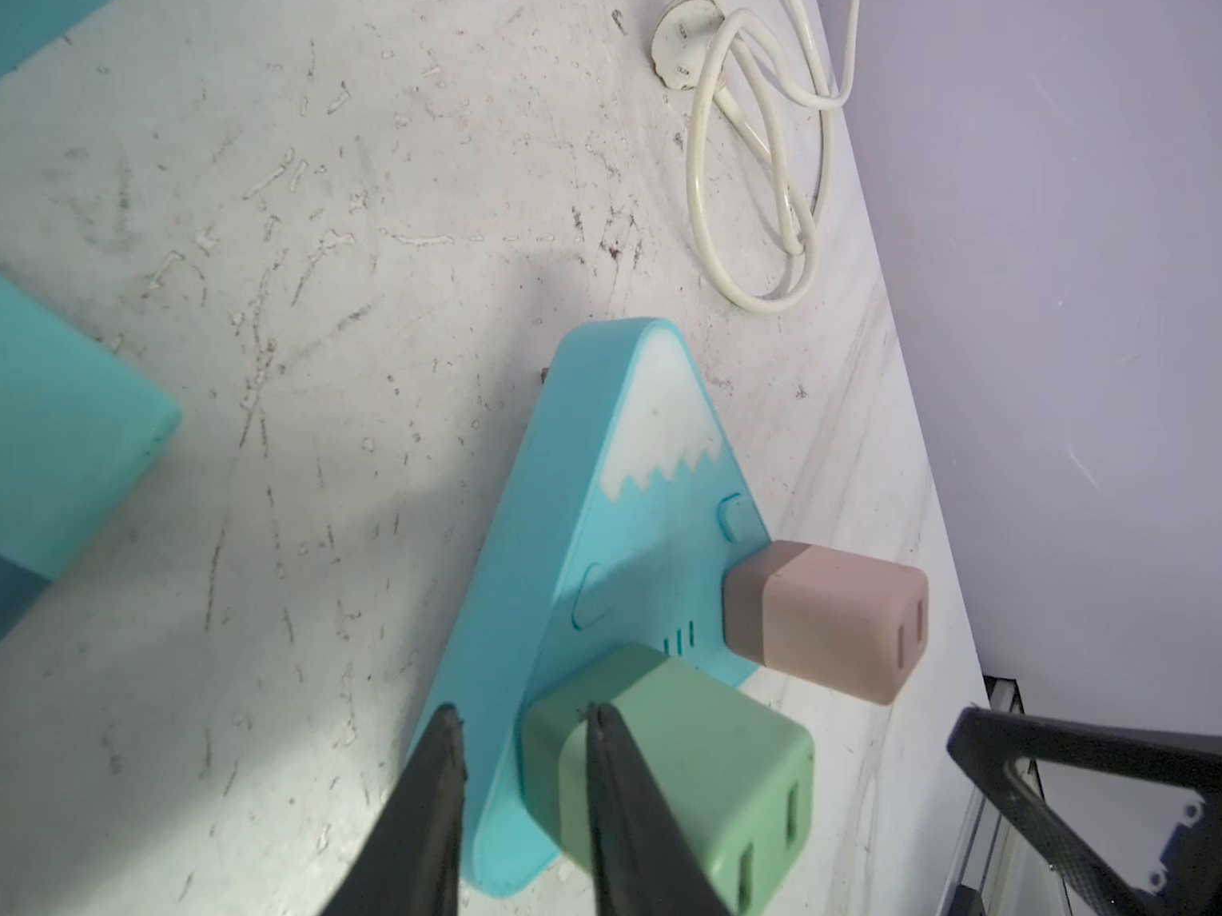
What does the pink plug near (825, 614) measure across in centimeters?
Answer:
3.8 cm
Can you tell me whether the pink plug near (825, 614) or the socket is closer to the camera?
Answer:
the pink plug
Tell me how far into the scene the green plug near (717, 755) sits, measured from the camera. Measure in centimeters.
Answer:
10.0 cm
